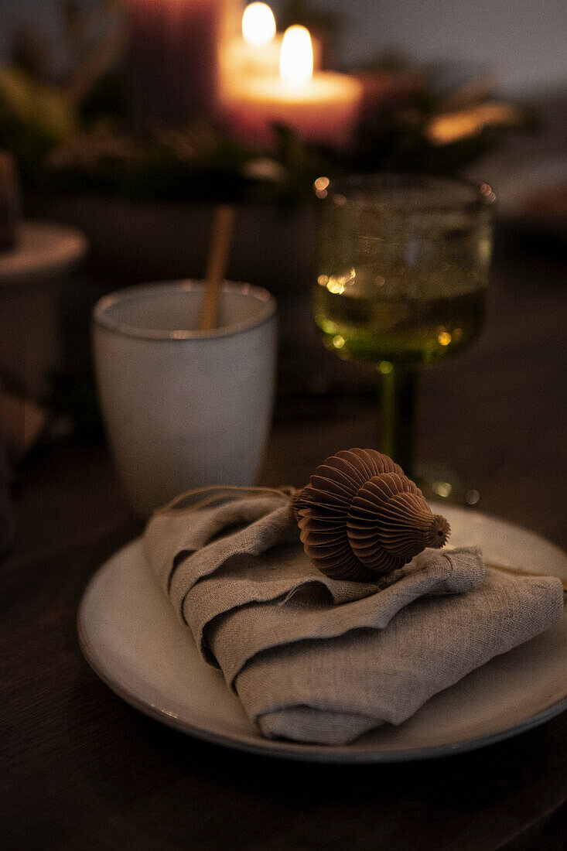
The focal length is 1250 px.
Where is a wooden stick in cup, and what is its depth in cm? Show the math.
Position in the image: (216, 265)
Endpoints: (206, 330), (227, 205)
Apparent size = √((227 - 206)² + (330 - 205)²) = 127 px
Actual size ≈ 6.2 cm
Depth = focal length × actual size / apparent size = 1250 × 6.2 / 127 = 61.0 cm
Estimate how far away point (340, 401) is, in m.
0.73
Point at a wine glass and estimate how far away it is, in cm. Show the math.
Position in the image: (403, 281)
Endpoints: (395, 459), (408, 176)
Apparent size = √((408 - 395)² + (459 - 176)²) = 283 px
Actual size ≈ 13.4 cm
Depth = focal length × actual size / apparent size = 1250 × 13.4 / 283 = 59.2 cm
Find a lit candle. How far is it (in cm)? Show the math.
Position in the image: (296, 98)
Endpoints: (228, 101), (361, 96)
Apparent size = √((361 - 228)² + (101 - 96)²) = 133 px
Actual size ≈ 8.9 cm
Depth = focal length × actual size / apparent size = 1250 × 8.9 / 133 = 83.6 cm
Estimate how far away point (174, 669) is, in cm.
46.6
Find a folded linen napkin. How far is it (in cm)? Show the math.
Position in the image: (331, 623)
Endpoints: (161, 582), (549, 627)
Apparent size = √((549 - 161)² + (627 - 582)²) = 391 px
Actual size ≈ 14.2 cm
Depth = focal length × actual size / apparent size = 1250 × 14.2 / 391 = 45.4 cm
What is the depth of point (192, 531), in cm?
49.7
